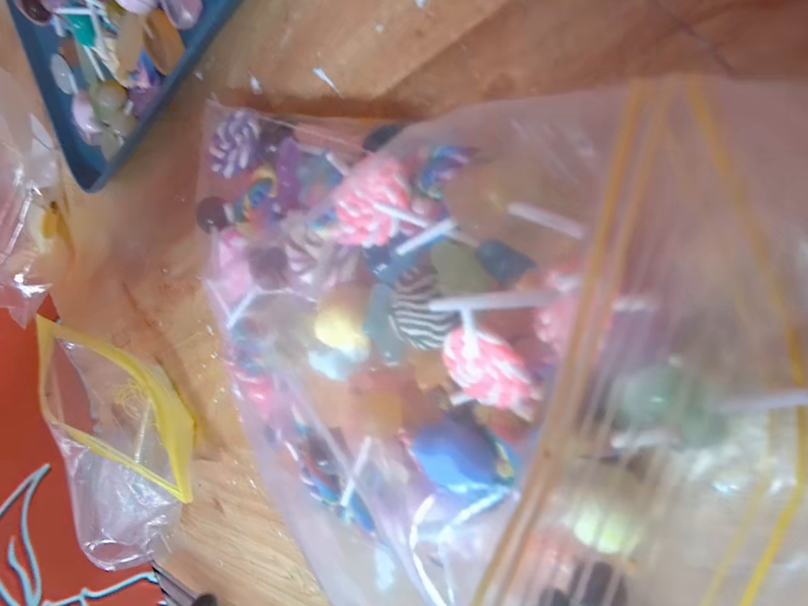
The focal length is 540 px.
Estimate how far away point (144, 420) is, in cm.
38.2
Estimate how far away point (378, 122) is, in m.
0.168
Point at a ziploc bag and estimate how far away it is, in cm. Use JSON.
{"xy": [115, 413], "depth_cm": 37.8}
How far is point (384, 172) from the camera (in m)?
0.151
